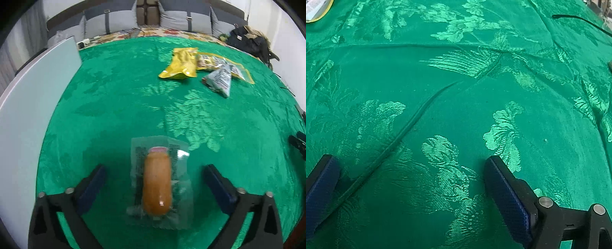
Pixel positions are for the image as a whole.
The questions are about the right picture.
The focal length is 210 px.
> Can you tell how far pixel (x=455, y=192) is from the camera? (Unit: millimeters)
I'd say 116 millimeters.
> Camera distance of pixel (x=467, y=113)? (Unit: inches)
5.7 inches.
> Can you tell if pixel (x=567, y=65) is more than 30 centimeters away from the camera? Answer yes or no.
no
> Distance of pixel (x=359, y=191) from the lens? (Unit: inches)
Estimated at 4.1 inches.
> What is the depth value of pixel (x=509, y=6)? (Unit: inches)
Approximately 10.0 inches.
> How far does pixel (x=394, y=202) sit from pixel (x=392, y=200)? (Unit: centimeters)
About 0.1 centimeters apart.
